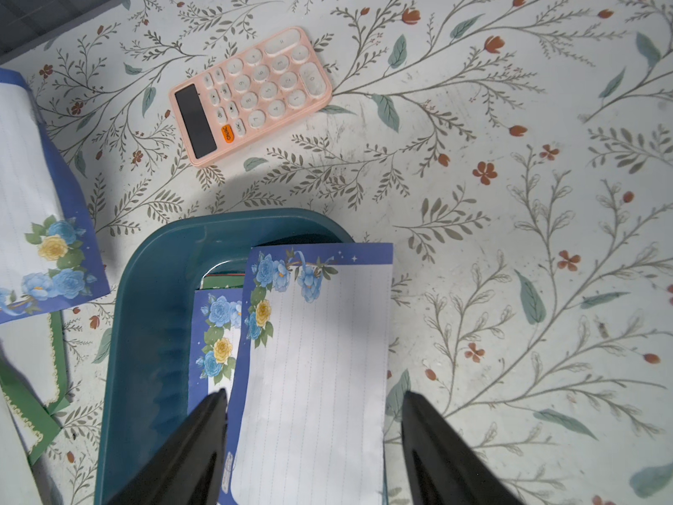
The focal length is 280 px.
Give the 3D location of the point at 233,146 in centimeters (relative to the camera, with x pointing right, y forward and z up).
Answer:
(-9.2, 24.3, 8.7)

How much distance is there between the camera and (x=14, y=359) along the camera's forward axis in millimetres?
250

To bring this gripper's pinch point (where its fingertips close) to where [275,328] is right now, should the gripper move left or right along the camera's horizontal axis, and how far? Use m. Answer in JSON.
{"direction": "left", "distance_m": 0.036}

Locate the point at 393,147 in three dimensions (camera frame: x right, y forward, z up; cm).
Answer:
(4.6, 24.0, 8.3)

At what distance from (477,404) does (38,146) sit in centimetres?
36.5

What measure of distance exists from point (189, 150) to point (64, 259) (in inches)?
4.95

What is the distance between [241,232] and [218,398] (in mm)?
129

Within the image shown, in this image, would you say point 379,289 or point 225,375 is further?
point 225,375

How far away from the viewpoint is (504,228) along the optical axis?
0.22m

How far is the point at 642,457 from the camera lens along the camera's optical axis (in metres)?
0.19

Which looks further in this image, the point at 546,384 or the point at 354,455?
the point at 546,384

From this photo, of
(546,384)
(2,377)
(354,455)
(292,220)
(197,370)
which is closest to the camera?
(354,455)

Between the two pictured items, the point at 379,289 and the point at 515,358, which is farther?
the point at 515,358

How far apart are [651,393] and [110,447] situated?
33.4 cm

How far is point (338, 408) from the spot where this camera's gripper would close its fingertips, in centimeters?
7.1

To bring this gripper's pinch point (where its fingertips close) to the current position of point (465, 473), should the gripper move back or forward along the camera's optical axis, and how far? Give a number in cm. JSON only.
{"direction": "back", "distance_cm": 2.9}

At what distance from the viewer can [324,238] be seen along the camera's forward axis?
184 millimetres

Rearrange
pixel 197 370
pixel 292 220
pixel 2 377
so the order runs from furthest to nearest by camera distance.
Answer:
pixel 2 377, pixel 197 370, pixel 292 220

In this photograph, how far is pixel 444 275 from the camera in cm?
21.8

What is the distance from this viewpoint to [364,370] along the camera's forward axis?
152 mm

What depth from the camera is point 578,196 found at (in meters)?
0.22

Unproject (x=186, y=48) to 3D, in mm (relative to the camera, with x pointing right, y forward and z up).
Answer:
(-160, 286, 202)

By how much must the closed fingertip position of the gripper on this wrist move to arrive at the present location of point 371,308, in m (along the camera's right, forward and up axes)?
(0.024, 0.058, 0.022)

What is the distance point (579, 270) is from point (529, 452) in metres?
0.12

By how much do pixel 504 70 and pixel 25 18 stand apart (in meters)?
0.56

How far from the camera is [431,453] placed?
0.08 meters

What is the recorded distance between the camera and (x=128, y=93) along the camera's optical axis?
286 mm
